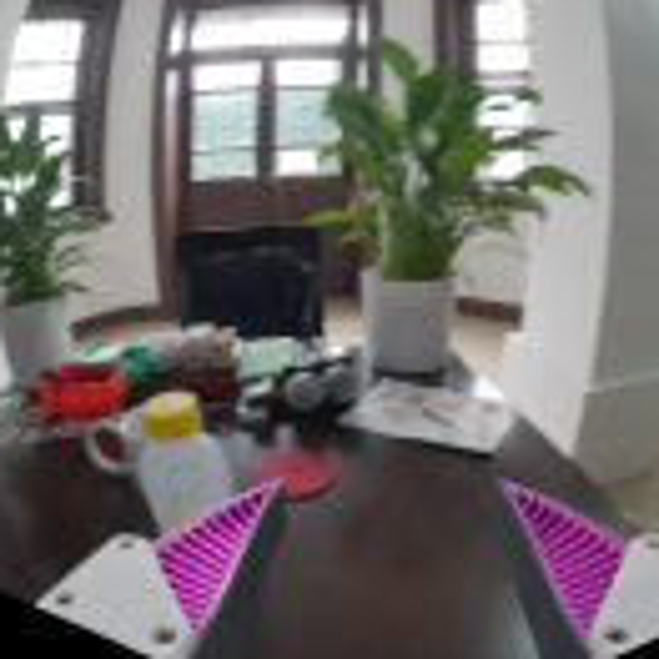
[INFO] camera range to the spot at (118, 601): 7.4 cm.
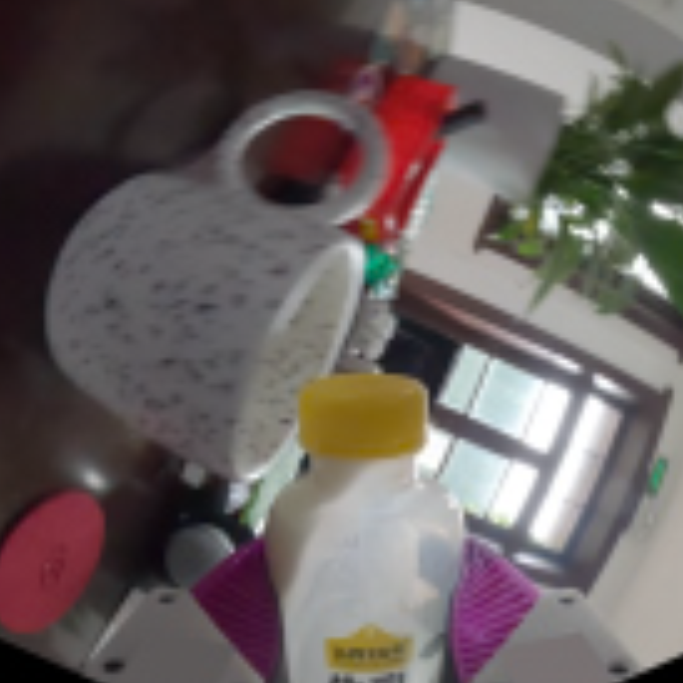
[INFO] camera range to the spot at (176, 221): 11.5 cm.
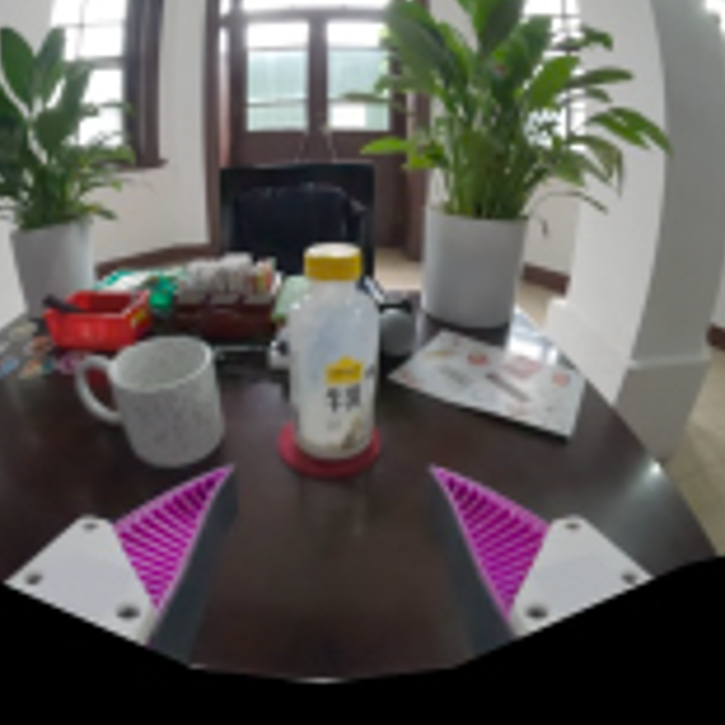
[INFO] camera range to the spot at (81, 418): 34.6 cm.
